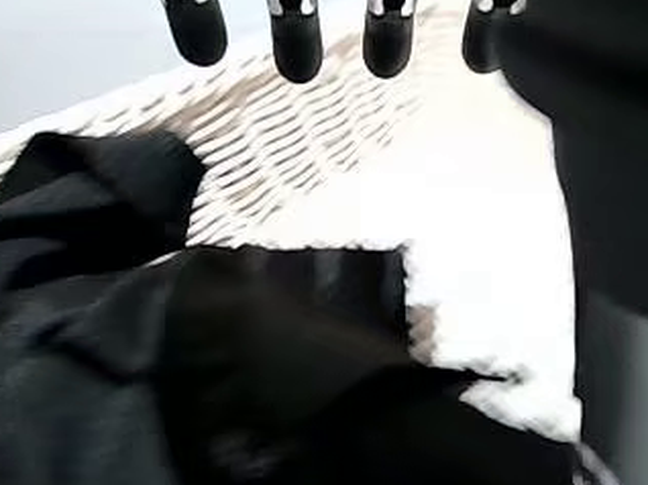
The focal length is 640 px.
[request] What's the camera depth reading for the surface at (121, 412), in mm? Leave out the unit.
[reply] 93
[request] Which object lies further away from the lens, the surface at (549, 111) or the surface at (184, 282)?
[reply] surface at (184, 282)
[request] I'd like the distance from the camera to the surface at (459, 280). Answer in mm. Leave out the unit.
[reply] 267
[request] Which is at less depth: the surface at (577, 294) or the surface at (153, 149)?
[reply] surface at (577, 294)
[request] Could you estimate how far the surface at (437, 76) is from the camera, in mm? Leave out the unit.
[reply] 303
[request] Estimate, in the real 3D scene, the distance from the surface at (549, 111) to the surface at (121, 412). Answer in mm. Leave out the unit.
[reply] 71
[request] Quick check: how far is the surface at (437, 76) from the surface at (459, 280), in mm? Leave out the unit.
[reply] 101
